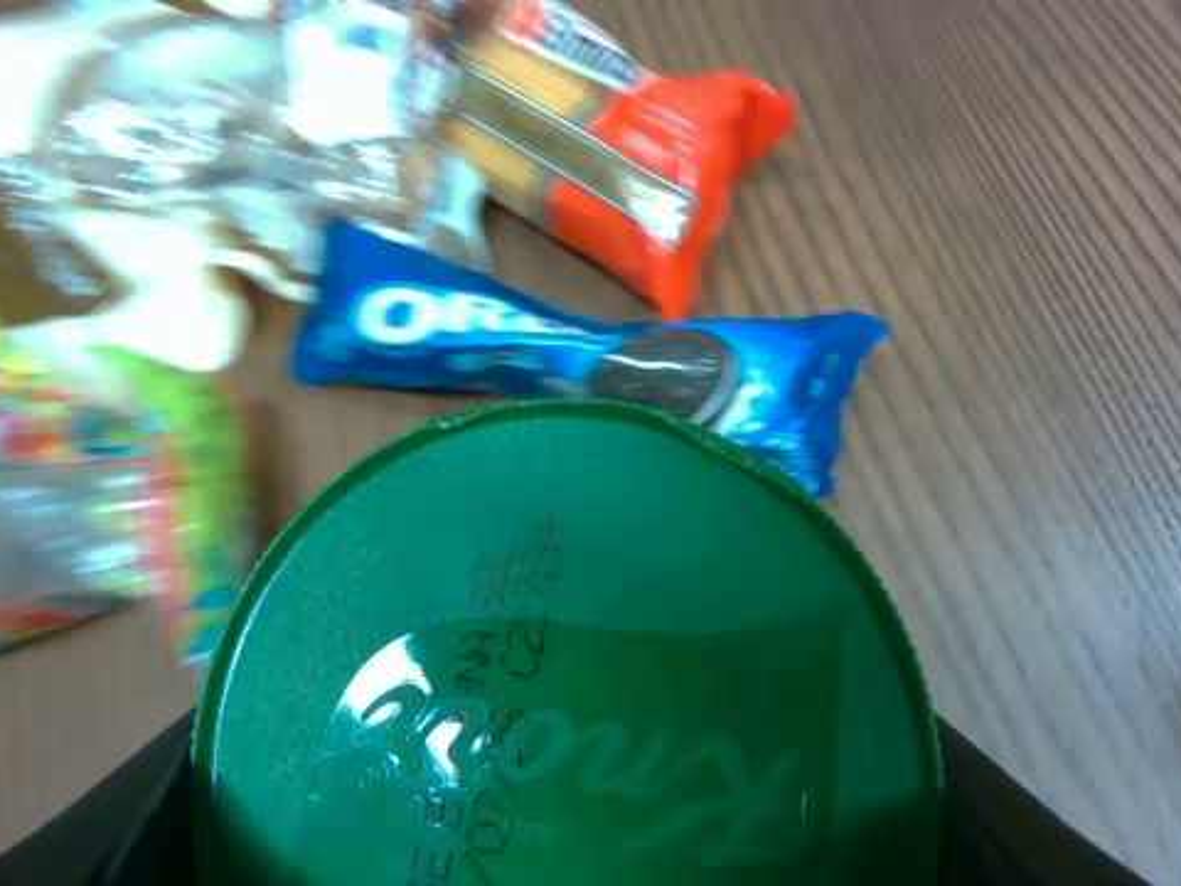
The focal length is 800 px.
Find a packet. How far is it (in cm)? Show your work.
Location: (421, 323)
Endpoints: (320, 290), (841, 404)
Apparent span = sqrt((841 - 320)^2 + (404 - 290)^2) = 533 px
True span: about 17.6 cm
Distance = focal length * true span / apparent span = 800 * 17.6 / 533 = 26.4 cm
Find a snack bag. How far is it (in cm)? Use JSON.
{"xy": [611, 148], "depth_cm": 27.1}
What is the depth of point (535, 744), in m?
0.07
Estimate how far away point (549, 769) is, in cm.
7.4
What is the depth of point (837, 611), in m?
0.07
